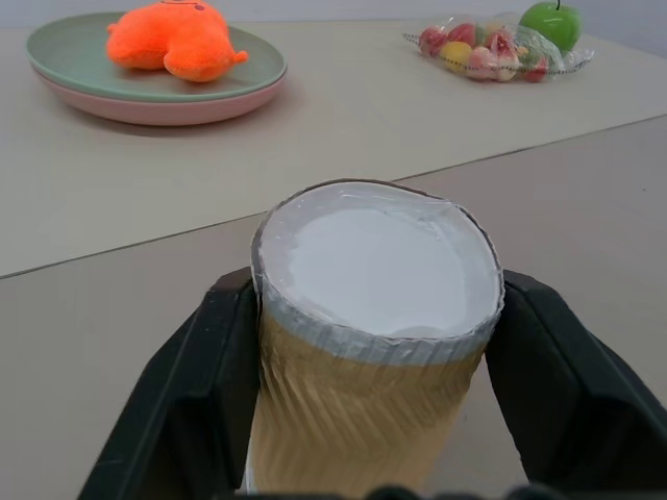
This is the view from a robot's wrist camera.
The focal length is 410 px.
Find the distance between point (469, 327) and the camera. 7.6 cm from the camera.
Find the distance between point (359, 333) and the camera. 6.9 cm from the camera.
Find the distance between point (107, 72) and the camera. 32.9 cm from the camera.
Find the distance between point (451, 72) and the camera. 48.5 cm from the camera.
